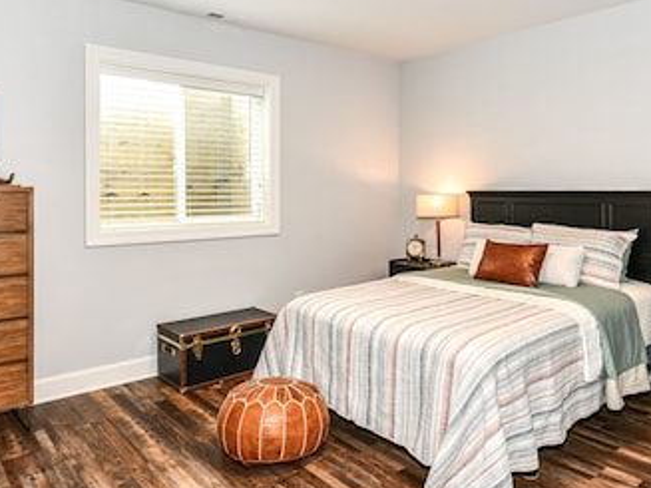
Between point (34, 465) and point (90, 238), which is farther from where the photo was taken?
point (90, 238)

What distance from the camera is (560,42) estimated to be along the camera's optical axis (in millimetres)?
4021

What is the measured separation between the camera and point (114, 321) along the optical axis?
3947 millimetres

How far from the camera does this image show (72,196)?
3.72 metres

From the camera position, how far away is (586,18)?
384 cm

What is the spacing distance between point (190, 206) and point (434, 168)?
2202 mm

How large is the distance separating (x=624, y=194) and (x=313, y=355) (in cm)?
235

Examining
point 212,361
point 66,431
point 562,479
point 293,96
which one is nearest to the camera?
point 562,479

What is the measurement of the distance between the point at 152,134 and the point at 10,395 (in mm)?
1864

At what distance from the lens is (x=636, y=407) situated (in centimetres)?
330

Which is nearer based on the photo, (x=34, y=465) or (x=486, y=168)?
(x=34, y=465)

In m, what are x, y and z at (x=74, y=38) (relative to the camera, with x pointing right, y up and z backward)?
(-1.58, 1.32, -3.64)

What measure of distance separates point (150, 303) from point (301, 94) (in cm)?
203

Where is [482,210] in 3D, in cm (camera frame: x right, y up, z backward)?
(133, 29, -462)

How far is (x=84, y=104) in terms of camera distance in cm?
371

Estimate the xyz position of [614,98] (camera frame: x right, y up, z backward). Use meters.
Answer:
(2.03, 1.02, -3.75)

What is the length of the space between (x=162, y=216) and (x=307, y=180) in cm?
124

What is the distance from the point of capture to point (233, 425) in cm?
273

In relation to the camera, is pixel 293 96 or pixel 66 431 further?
pixel 293 96

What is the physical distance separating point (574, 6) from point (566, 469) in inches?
116

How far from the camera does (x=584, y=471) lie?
102 inches

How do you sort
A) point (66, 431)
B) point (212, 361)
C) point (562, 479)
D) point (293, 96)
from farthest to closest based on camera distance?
point (293, 96) → point (212, 361) → point (66, 431) → point (562, 479)

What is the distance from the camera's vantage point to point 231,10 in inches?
154
